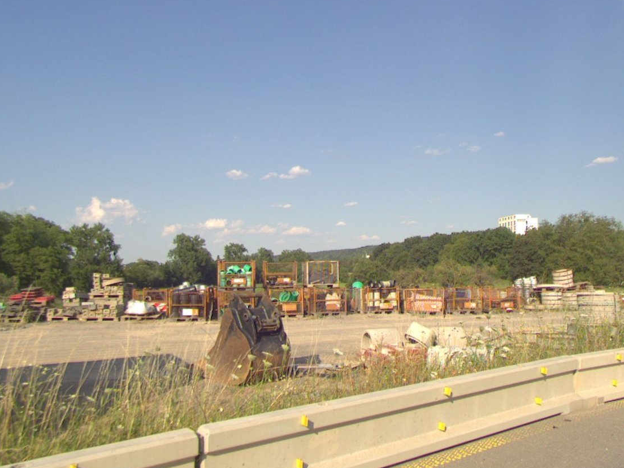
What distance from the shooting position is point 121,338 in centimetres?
1315

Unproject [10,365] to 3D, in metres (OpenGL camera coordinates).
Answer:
(-5.09, -2.15, -9.52)

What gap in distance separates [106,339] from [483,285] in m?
13.8

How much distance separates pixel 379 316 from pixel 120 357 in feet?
34.7

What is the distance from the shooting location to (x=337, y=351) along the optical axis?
418 inches

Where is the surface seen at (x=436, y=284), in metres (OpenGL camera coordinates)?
(5.12, -2.02, -22.88)

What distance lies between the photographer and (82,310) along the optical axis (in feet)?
61.8

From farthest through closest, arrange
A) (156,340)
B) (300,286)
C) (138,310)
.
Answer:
(300,286) > (138,310) > (156,340)

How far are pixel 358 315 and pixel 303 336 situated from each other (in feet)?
21.3

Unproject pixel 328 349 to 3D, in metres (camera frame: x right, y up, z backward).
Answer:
(0.33, -2.21, -11.07)

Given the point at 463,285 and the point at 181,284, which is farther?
the point at 463,285

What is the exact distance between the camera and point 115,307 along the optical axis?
61.7ft

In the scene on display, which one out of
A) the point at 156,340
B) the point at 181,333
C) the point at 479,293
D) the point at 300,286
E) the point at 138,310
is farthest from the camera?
the point at 479,293

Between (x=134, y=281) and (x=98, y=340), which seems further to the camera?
(x=134, y=281)

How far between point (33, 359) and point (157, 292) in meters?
10.8

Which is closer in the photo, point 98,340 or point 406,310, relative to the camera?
point 98,340

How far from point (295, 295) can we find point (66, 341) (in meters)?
8.81

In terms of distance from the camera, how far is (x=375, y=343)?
9.26 meters

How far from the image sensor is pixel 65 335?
562 inches

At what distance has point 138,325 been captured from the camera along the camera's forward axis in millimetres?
16608

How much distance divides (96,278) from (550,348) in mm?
16929

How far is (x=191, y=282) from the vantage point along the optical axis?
20405mm

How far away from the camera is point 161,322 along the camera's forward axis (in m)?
18.0
